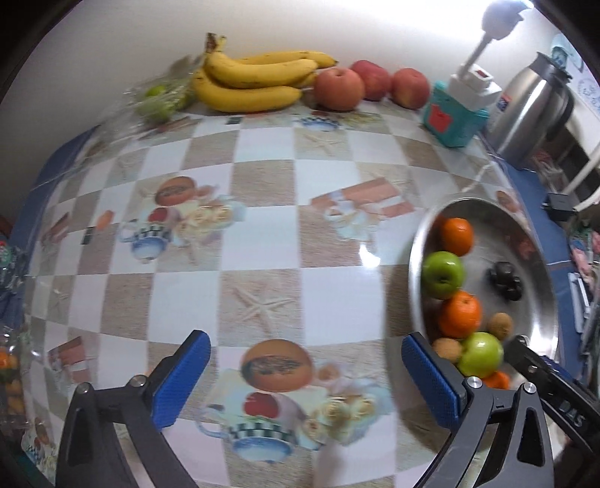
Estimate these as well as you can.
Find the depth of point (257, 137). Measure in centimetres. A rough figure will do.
Close to 24 centimetres.
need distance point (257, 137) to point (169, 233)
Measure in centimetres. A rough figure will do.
Estimated: 15 centimetres.
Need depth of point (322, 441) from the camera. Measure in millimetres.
Maybe 131 millimetres.
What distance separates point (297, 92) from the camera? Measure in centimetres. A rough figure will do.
The depth is 25 centimetres.
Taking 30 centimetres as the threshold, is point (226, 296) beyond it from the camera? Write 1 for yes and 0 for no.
0
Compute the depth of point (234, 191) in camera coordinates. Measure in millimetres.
210 millimetres, roughly.
